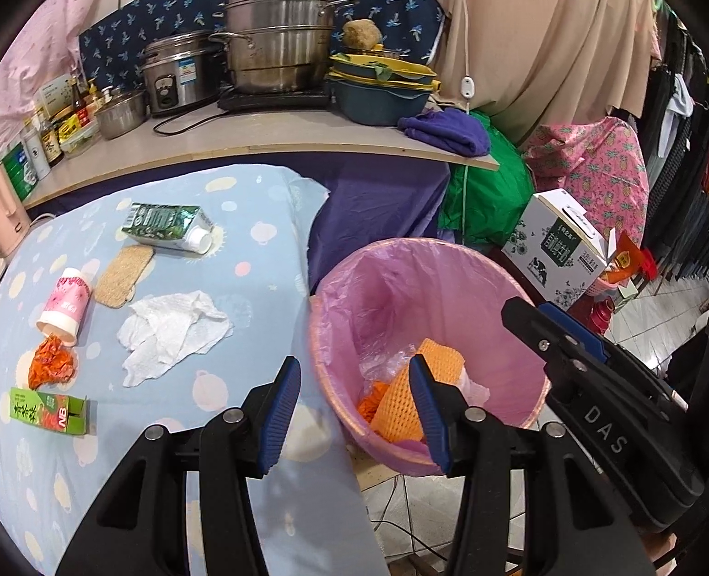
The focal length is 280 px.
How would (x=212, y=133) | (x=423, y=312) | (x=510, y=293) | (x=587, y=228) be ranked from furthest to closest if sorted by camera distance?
(x=587, y=228), (x=212, y=133), (x=423, y=312), (x=510, y=293)

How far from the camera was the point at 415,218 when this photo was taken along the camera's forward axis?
0.709 m

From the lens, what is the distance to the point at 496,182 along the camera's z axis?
2.053 ft

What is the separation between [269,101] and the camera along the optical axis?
1.762ft

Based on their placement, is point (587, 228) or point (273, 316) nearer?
point (273, 316)

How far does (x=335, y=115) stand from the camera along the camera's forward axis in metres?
0.563

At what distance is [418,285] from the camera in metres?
0.352

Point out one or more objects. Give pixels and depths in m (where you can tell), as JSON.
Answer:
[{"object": "round pink-lined waste bin", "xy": [490, 303], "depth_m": 0.325}, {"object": "blue spotted tablecloth", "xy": [243, 246], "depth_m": 0.322}, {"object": "crumpled white paper towel", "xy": [171, 331], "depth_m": 0.240}, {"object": "orange foam fruit net", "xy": [437, 358]}]

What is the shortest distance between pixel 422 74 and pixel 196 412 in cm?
64.0

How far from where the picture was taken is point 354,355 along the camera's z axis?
32.5 cm

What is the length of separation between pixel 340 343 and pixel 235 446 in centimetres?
22.9

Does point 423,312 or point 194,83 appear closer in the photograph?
point 423,312

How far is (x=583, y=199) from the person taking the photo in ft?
2.446

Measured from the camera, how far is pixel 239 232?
335 mm

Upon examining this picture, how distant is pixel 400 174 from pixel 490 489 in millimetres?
656

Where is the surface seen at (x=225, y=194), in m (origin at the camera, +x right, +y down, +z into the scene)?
(-0.194, -0.140, 0.376)

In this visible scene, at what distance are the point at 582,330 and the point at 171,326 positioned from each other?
0.345 m

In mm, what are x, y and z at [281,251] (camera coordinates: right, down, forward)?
(-88, -43, 328)
